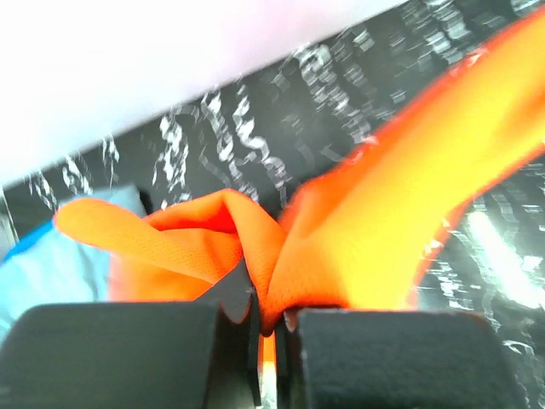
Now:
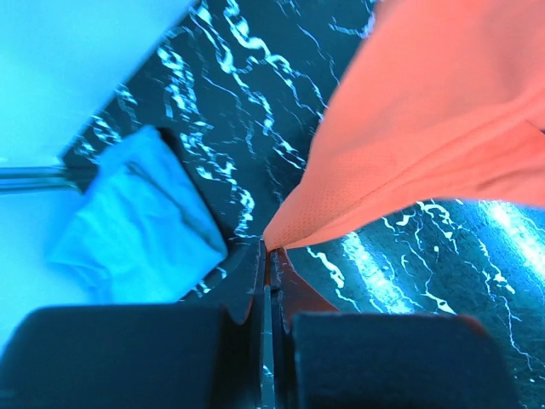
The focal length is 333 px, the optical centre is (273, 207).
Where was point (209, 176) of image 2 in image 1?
hidden
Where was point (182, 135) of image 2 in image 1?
[164, 203]
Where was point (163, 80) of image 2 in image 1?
[157, 146]
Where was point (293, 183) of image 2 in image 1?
hidden
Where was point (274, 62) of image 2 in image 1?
[269, 164]
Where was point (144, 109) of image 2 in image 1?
[127, 167]
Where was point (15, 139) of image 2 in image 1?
out of view
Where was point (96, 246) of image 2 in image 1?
[24, 300]
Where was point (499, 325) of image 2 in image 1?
out of view
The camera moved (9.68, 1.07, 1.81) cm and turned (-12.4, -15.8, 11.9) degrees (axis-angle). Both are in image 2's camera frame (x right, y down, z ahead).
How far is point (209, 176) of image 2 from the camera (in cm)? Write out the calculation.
Match in image 1: hidden, so can't triangulate
Depth ~ 47.3 cm
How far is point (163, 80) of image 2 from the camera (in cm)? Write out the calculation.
Match in image 1: (157, 146)
Lens distortion: small
Without the rotation = (157, 146) rotated by (12.4, 15.8, -11.9) degrees = (232, 90)
Parallax in x = 232 - 163 = 69 px
Pixels from centre = 232 - 273 = -41 px
Depth = (focal length * move right - pixels from centre * move ahead) / parallax = (333 * 9.68 - (-41) * 1.81) / 69 = (3223.44 - (-74.21)) / 69 = 3297.65 / 69 = 47.8 cm
